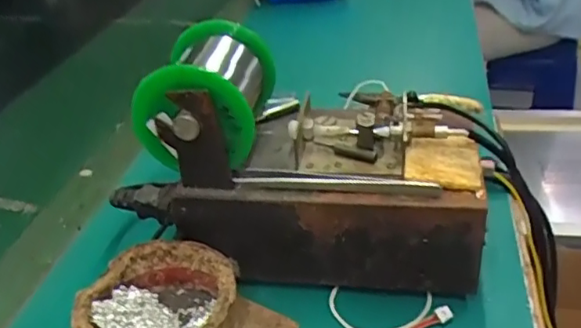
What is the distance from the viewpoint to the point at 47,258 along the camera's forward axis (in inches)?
15.87

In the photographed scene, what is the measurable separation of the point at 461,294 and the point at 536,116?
1002mm

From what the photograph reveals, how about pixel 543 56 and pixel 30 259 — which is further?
pixel 543 56

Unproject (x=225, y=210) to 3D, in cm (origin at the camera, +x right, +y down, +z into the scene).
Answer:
(-3.8, 2.7, 34.2)

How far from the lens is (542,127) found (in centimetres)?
124.4

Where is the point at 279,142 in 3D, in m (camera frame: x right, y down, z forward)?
(-0.007, -0.014, 0.376)

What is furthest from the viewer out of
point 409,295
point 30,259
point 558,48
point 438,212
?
point 558,48

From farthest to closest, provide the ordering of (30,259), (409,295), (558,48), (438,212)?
1. (558,48)
2. (30,259)
3. (409,295)
4. (438,212)

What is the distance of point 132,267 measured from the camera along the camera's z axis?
34.6cm

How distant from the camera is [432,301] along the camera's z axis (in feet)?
1.159

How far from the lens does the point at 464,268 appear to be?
33.6 cm

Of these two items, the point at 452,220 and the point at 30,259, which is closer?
the point at 452,220

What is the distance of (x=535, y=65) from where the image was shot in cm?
175.6

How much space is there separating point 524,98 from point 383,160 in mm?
1795

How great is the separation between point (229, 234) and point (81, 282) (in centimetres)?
14.1

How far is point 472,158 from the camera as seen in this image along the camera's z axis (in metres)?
0.342

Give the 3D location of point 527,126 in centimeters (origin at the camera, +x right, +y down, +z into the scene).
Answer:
(50.6, -7.9, 125.2)

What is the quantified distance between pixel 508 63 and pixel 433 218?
59.53 inches

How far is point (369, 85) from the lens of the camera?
21.42 inches

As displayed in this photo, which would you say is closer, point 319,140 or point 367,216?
point 367,216

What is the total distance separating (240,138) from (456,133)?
0.130 m

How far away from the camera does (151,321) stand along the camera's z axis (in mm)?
336

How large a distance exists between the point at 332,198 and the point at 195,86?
97 mm
